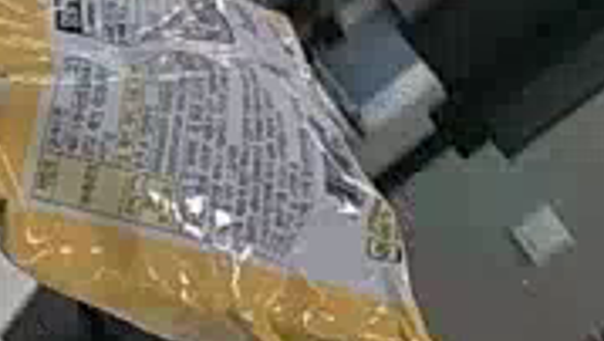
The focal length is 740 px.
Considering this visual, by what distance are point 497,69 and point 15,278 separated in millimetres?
1350

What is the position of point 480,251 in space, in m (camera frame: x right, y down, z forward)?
(0.499, 0.231, 2.246)

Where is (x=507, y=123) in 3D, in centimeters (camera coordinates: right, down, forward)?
(36.1, -8.7, 140.5)

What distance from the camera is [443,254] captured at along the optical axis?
7.386 feet

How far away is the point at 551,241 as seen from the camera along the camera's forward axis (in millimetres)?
2214

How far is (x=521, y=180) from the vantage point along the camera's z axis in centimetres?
221.1

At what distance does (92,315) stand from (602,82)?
4.991 feet

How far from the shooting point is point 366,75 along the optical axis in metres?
14.419

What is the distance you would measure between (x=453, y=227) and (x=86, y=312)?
1117mm

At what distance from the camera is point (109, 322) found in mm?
2251

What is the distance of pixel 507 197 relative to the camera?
221.9cm

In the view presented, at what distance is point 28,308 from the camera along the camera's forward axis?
1.917 m

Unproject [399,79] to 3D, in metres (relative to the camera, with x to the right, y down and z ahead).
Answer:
(1.778, -1.740, 14.400)

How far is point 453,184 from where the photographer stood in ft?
7.305

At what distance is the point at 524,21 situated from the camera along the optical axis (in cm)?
140.8

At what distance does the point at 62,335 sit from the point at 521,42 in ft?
4.557

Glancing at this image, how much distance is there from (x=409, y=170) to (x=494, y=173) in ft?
2.993
